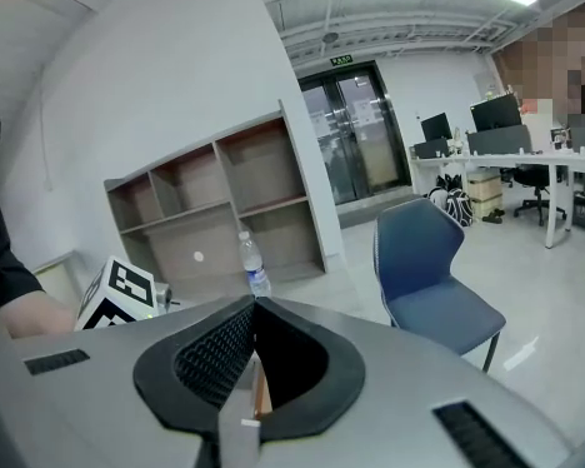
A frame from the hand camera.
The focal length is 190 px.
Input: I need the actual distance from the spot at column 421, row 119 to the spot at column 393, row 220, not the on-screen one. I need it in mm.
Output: approximately 3378 mm
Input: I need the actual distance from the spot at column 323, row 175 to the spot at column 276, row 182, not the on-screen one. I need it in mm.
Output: approximately 175 mm
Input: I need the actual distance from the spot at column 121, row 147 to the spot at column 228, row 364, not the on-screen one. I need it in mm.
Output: approximately 1061 mm
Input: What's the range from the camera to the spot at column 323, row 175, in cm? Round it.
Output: approximately 69 cm
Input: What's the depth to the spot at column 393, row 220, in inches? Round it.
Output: approximately 32 in
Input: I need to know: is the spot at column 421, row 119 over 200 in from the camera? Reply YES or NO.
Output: NO
